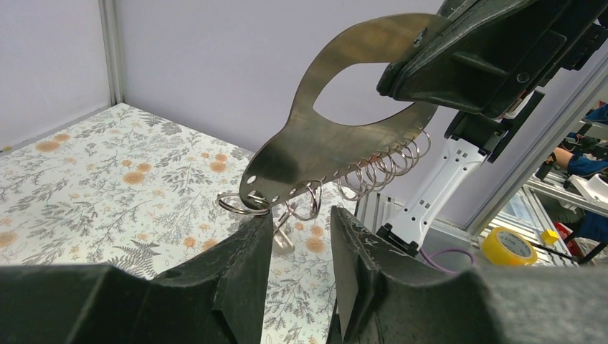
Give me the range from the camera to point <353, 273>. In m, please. 0.082 m, roughly.
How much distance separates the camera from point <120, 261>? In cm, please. 48.9 cm, roughly.
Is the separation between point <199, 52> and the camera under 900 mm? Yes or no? Yes
